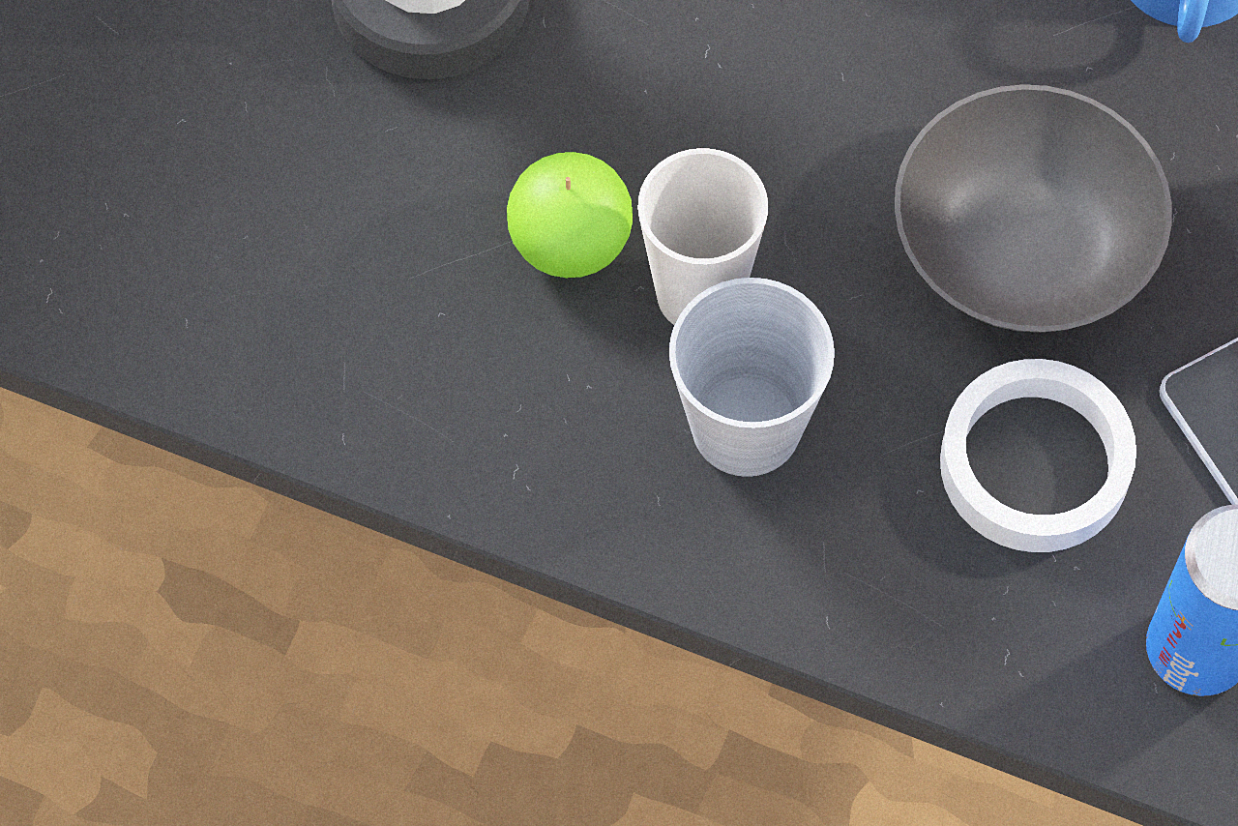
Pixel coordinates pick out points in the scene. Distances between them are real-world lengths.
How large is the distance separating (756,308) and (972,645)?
0.664 ft

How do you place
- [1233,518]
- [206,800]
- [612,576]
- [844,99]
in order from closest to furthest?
[1233,518] < [612,576] < [844,99] < [206,800]

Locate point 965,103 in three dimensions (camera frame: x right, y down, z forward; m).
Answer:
(0.183, -0.163, 1.666)

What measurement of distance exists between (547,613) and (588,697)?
7.5 cm

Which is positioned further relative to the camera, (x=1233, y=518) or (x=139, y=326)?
(x=139, y=326)

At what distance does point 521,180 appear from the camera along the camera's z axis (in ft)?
5.388

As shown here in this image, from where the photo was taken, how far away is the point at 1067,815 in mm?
2345

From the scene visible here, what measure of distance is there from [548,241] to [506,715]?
0.818 metres

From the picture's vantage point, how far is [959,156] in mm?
1681

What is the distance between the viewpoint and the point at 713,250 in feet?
5.465

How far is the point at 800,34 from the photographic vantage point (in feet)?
5.684

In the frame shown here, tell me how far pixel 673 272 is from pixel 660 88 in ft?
0.564

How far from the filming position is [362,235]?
1686mm

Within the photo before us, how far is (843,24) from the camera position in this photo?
173.5 cm

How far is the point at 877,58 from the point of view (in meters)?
1.726

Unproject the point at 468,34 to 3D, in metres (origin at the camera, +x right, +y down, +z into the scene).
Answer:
(-0.081, -0.204, 1.694)

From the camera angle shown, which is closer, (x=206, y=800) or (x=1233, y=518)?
(x=1233, y=518)

